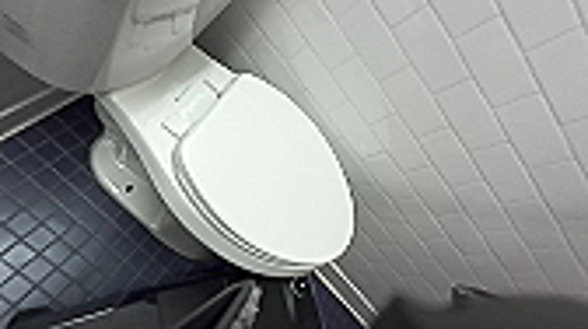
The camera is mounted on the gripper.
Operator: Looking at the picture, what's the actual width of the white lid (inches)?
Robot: 16.0 inches
